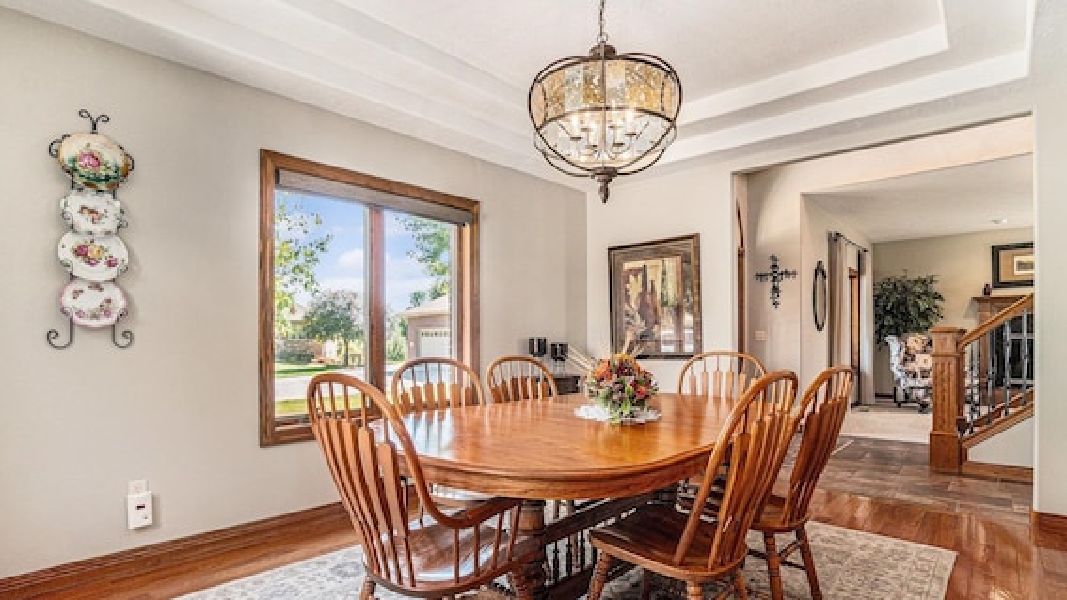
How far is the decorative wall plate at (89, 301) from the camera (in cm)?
248.8
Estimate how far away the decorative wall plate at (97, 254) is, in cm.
248.4
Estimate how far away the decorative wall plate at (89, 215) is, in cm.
247.3
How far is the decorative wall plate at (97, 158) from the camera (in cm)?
247.3
